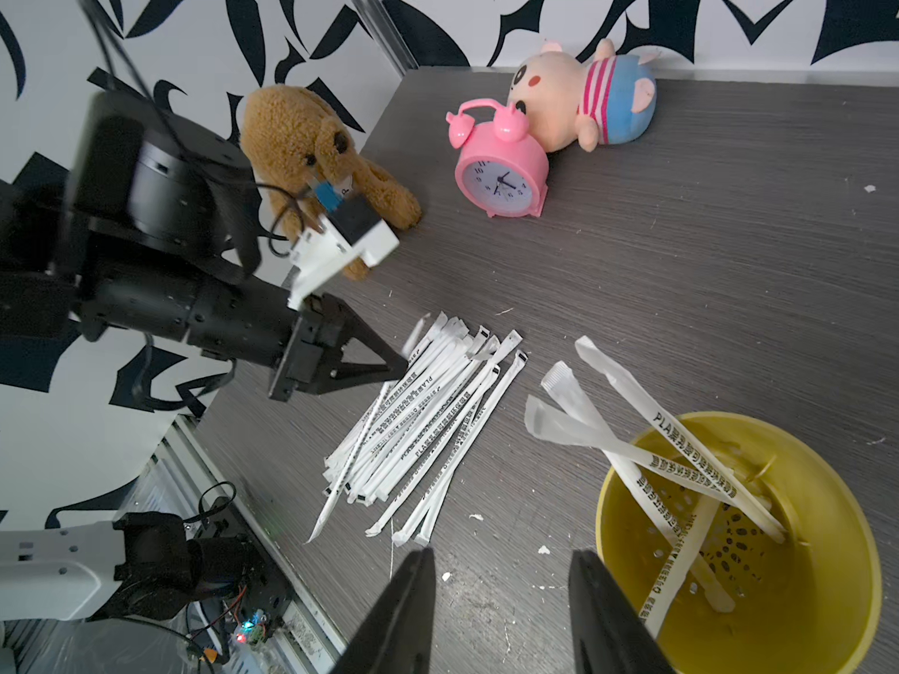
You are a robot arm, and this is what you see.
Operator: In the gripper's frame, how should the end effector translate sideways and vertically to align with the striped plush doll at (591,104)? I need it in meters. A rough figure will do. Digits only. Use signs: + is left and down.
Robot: [-0.09, -0.12]
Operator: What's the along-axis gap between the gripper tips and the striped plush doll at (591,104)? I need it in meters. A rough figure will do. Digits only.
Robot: 0.42
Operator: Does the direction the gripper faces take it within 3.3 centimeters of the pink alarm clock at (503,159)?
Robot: no
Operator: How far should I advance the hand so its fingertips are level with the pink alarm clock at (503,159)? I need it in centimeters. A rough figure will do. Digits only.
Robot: 38
